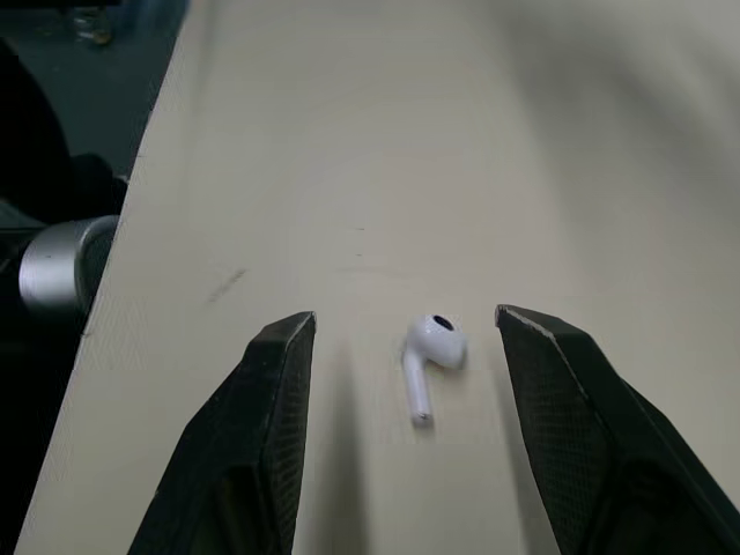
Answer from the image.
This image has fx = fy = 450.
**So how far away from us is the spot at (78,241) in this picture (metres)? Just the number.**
0.274

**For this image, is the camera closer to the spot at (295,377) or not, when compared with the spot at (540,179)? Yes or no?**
Yes

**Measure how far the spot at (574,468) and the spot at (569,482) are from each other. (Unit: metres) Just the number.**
0.003

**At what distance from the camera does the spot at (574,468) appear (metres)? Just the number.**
0.067

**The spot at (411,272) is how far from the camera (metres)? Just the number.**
0.144

